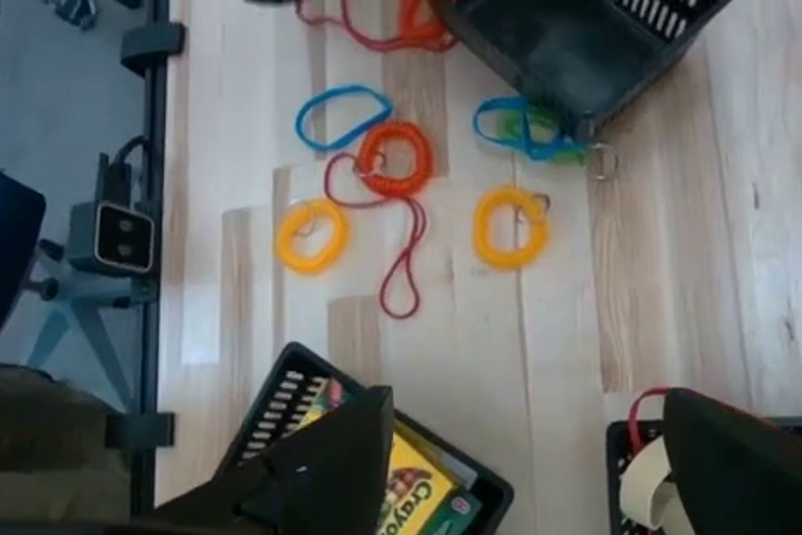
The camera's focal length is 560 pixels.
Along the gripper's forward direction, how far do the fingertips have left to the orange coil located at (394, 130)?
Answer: 300 mm ahead.
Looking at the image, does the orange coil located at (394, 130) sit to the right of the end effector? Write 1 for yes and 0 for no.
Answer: 0
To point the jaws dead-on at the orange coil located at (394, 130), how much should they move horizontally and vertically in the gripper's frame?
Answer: Move 67 mm left and 39 mm up.
